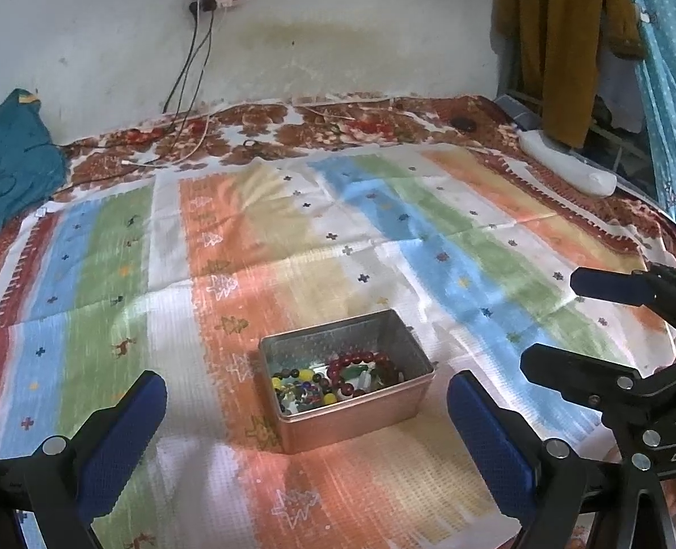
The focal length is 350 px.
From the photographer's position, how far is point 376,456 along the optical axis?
284mm

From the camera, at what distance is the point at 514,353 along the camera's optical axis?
38.9 cm

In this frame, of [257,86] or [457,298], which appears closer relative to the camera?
[457,298]

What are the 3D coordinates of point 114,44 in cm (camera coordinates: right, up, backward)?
(-65.8, 71.1, -72.3)

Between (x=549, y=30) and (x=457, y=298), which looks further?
(x=549, y=30)

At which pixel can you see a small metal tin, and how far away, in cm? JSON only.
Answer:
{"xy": [357, 418], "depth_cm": 28.2}

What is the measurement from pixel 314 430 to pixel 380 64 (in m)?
1.228

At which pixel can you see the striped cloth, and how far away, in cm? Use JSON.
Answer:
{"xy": [119, 336], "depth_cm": 36.4}

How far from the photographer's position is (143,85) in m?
0.851

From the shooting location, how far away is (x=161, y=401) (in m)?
0.100

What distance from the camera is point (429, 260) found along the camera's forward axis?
53.0 centimetres

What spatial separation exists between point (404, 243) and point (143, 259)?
417mm

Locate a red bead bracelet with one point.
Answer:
(364, 360)

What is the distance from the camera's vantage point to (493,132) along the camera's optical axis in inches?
43.39

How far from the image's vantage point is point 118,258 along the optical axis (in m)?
0.482

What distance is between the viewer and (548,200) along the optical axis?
796 millimetres

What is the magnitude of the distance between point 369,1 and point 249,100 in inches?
21.85

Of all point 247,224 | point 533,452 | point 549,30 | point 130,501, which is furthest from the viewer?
point 549,30

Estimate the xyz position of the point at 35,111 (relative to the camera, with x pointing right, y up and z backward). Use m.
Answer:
(-0.952, 0.538, -0.705)

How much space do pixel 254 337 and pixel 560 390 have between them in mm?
342
